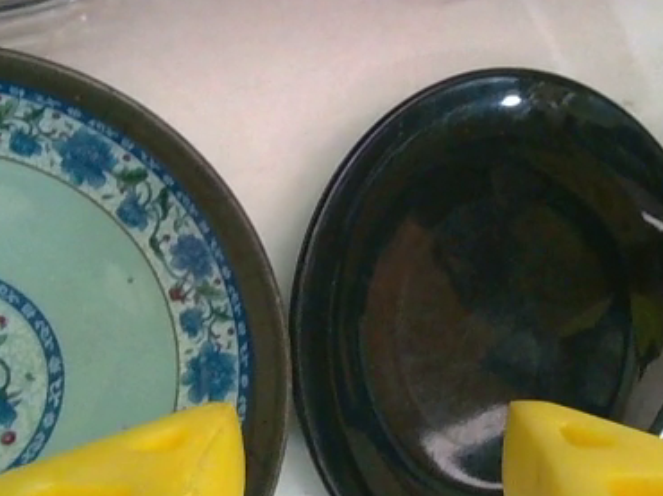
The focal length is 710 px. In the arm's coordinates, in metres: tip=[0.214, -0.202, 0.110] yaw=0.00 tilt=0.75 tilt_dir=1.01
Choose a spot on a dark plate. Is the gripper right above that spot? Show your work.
Dark plate: pixel (506, 235)
Where the gripper would land: (216, 375)
Gap right in the picture ≈ 0.089 m
Gap up in the picture ≈ 0.036 m
Picture right, in the arm's axes = (cos(yaw), sin(yaw)) = (cos(0.00), sin(0.00)) = (1.000, 0.000)
Picture up, in the arm's axes = (-sin(yaw), cos(yaw)) = (0.000, 1.000)
Move = gap right · picture right + gap up · picture up = 0.089 · (1.000, 0.000) + 0.036 · (0.000, 1.000) = (0.089, 0.036) m
Goal = tip + move = (0.214, -0.202) + (0.089, 0.036) = (0.303, -0.166) m
Distance to move = √(0.089² + 0.036²) = 0.096 m
Lined up (within 0.02 m)? 0.096 ≥ 0.02, so no
